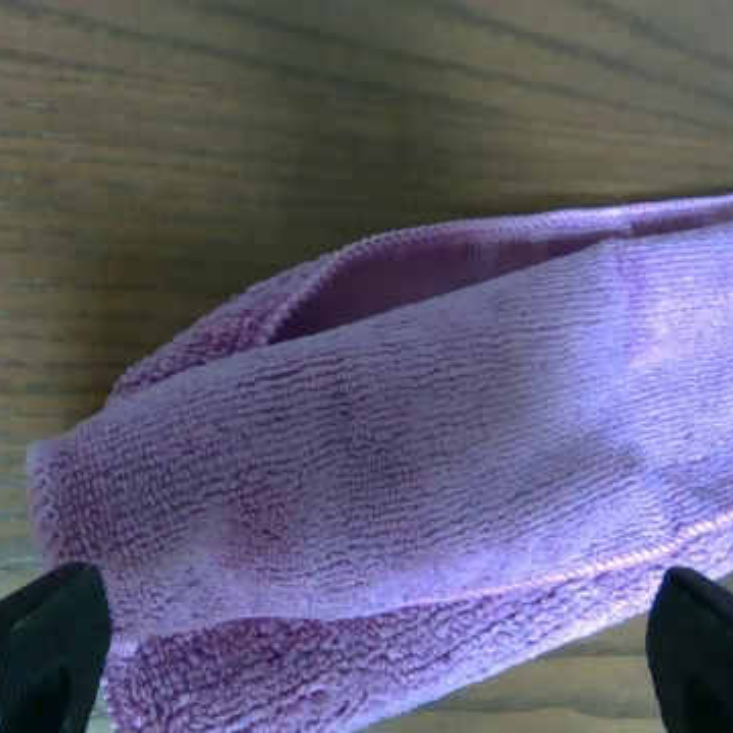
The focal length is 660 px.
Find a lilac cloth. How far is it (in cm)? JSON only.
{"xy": [520, 408], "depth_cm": 14.3}
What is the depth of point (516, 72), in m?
0.20
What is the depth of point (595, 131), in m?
0.20
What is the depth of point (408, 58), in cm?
18.6
